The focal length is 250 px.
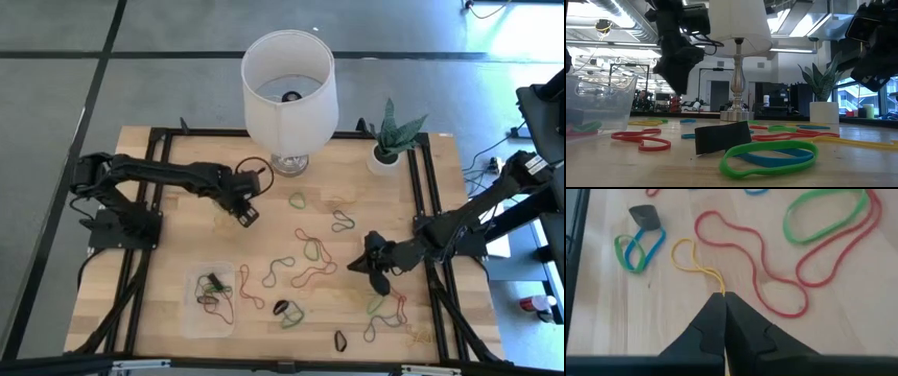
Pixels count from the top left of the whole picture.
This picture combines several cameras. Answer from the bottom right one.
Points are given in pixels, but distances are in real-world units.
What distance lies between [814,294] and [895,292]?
4.8 cm

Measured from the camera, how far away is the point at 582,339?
26.4 centimetres

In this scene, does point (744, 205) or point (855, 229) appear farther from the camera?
point (744, 205)

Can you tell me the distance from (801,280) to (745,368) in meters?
0.134

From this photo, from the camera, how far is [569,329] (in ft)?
0.921

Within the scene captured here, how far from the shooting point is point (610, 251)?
310 millimetres

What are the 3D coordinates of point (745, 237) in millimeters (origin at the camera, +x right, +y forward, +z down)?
(12, 236, -42)

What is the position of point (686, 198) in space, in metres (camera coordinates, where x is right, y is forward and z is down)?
(-0.055, 0.293, -0.101)

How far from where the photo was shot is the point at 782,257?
213 mm

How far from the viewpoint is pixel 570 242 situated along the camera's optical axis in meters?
0.353

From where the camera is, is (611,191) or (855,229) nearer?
(855,229)

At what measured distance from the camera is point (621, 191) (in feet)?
1.188

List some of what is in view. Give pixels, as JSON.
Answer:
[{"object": "yellow band", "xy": [721, 287]}]

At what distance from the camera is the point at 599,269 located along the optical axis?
0.993ft

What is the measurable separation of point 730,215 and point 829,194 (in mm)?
91

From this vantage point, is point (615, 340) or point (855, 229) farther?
point (615, 340)

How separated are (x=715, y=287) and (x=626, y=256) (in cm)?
13.2

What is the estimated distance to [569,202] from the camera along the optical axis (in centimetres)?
41.4
